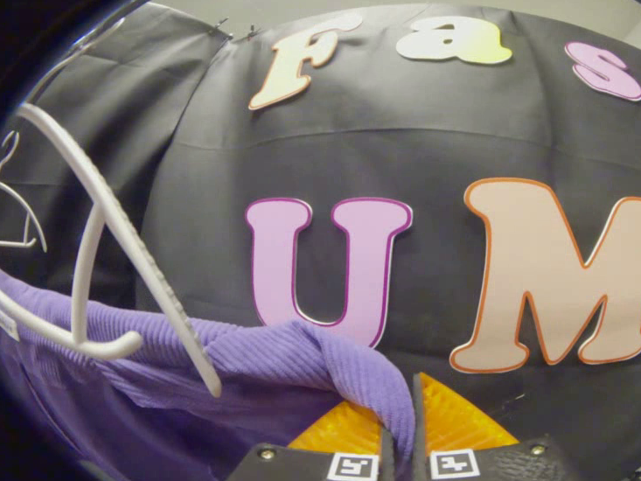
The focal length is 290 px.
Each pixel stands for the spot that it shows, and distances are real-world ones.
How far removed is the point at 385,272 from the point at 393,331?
0.315ft

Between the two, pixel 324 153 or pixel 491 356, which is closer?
pixel 491 356

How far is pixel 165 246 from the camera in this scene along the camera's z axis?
0.58 m

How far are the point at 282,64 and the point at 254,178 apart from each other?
0.39 m

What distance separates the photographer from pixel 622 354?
186 mm

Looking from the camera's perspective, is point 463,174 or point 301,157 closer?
point 463,174

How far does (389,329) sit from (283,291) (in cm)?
18.9

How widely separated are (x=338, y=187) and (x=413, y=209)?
0.403 feet

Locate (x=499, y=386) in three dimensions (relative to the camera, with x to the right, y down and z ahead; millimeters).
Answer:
(235, 232, 276)

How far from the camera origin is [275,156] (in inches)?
19.36

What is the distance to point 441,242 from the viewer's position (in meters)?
0.33

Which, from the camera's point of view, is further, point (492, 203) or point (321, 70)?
point (321, 70)

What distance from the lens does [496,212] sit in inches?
11.09

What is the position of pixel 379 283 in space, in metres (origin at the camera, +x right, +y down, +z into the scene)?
(0.080, 0.067, 0.368)

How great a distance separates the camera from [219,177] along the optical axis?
553 millimetres

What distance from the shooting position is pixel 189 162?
58.8 centimetres

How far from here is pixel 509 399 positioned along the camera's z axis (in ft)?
0.87
